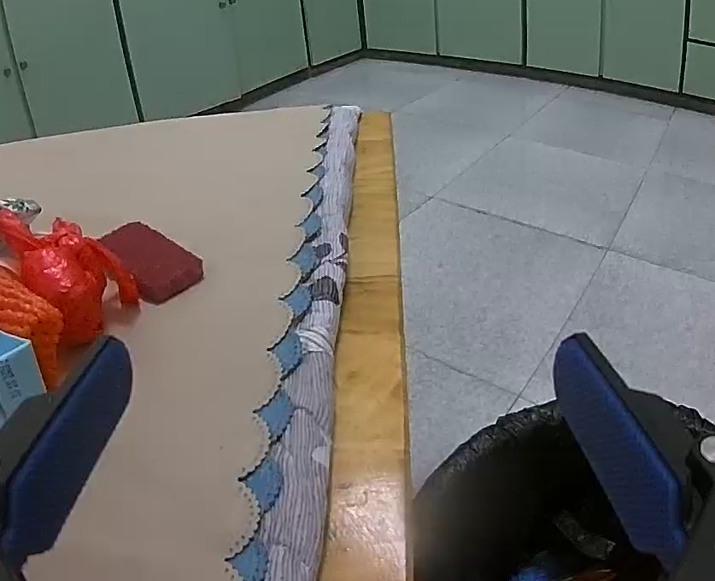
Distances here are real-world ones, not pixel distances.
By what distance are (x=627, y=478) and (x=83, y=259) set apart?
259 millimetres

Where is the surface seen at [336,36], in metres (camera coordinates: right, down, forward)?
(-0.100, -1.257, 2.388)

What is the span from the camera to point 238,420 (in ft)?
0.72

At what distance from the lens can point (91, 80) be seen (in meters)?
1.57

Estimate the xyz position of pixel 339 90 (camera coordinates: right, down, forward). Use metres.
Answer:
(-0.078, -0.867, 2.171)

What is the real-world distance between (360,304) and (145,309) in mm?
122

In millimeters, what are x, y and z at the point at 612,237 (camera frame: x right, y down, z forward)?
(599, -104, 1123)

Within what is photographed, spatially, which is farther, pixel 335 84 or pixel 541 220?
pixel 335 84

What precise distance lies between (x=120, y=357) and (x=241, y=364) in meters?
0.14

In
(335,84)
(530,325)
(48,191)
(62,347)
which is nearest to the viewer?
(62,347)

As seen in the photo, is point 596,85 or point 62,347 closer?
point 62,347

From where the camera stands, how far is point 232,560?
0.17 metres

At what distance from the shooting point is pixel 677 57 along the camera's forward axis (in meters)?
1.61

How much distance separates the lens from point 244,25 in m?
1.96

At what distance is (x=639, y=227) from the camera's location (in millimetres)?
1141

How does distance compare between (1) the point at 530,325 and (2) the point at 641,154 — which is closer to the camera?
(1) the point at 530,325

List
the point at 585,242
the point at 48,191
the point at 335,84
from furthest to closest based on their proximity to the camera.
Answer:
the point at 335,84 > the point at 585,242 > the point at 48,191

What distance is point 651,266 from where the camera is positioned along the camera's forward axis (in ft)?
3.37

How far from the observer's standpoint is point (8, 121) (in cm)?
139.1

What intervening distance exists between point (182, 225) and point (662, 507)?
0.34m

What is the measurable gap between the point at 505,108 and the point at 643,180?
2.278ft

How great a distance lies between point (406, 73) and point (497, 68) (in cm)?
43.3

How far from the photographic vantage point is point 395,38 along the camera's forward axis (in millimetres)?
2412
